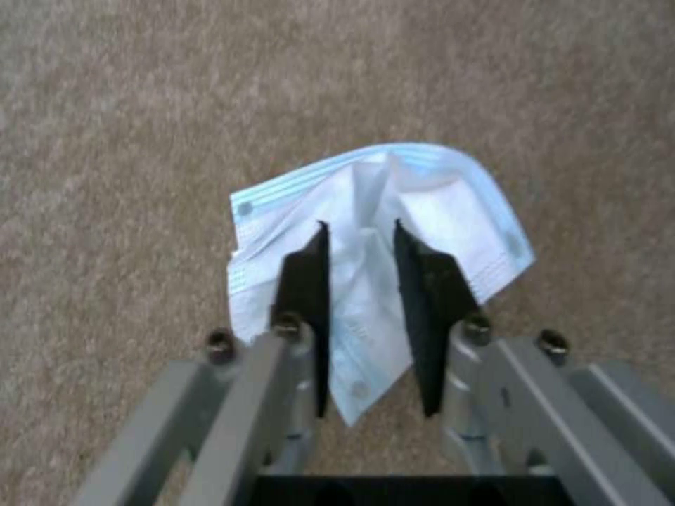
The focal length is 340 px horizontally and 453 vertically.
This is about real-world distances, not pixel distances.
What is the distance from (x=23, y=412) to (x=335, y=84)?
19.8 cm

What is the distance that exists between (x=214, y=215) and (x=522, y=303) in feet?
0.517

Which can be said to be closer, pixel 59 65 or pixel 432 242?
pixel 432 242

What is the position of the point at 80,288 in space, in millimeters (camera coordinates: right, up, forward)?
(-129, -14, 170)

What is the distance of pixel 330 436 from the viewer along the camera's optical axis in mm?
146

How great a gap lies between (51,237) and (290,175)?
0.128 metres

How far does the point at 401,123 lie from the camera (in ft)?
0.646

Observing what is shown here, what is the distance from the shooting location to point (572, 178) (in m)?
0.183

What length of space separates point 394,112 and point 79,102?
0.191 m

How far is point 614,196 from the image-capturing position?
0.180m

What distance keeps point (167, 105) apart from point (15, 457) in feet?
0.490

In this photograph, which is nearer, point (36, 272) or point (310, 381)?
point (310, 381)

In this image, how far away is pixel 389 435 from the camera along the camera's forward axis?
0.146 meters

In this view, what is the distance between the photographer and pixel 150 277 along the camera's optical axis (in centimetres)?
17.1

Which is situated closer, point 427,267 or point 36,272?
point 427,267

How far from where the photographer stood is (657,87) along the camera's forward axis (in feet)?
0.663

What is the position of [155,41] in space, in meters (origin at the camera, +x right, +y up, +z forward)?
(-0.119, 0.102, 0.222)

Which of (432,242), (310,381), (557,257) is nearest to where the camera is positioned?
(310,381)

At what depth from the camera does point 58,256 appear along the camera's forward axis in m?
0.176

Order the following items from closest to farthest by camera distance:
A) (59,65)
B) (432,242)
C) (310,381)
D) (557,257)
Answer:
(310,381), (432,242), (557,257), (59,65)

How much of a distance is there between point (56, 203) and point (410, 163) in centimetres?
18.9

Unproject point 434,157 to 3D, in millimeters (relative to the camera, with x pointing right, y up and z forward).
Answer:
(41, 30, 146)

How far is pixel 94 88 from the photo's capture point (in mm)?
210
